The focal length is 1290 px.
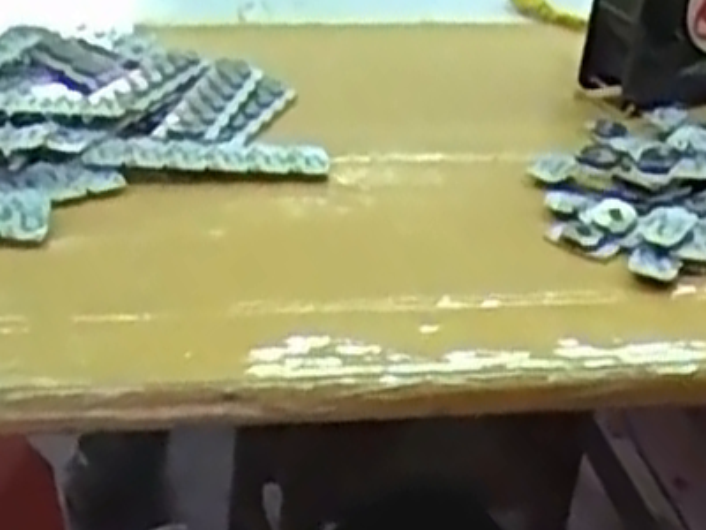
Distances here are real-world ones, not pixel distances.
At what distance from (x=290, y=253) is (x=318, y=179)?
1.58 inches

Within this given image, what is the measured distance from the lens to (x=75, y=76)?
64.6 cm

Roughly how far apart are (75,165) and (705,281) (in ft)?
0.85

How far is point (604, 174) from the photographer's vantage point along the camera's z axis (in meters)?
0.57

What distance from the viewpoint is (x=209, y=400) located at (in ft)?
1.36

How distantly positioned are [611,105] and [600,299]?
0.711 feet

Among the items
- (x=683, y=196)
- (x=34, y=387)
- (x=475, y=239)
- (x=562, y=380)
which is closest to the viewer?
(x=34, y=387)

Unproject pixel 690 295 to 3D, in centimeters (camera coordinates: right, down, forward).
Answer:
(12.7, 1.1, 49.3)

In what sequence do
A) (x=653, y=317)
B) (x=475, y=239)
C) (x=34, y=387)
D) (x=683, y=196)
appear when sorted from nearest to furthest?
(x=34, y=387), (x=653, y=317), (x=683, y=196), (x=475, y=239)

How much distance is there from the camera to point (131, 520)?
58.35 inches

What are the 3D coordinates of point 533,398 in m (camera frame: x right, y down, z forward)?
(0.061, 0.045, 0.444)

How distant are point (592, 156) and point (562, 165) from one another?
0.078ft

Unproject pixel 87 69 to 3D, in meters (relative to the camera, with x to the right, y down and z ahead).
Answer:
(-0.137, -0.101, 0.657)

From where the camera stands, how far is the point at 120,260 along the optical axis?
49.1cm

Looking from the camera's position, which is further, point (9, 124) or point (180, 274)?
point (9, 124)

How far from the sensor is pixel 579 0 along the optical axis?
830 millimetres

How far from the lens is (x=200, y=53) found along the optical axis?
690 millimetres

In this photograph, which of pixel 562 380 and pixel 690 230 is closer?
pixel 562 380

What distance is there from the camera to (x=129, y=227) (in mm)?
512

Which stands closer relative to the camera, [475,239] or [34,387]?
[34,387]

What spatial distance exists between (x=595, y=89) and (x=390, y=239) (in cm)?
17.0

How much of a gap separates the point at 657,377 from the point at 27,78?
1.144 ft

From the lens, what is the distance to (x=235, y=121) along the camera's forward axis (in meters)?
0.60
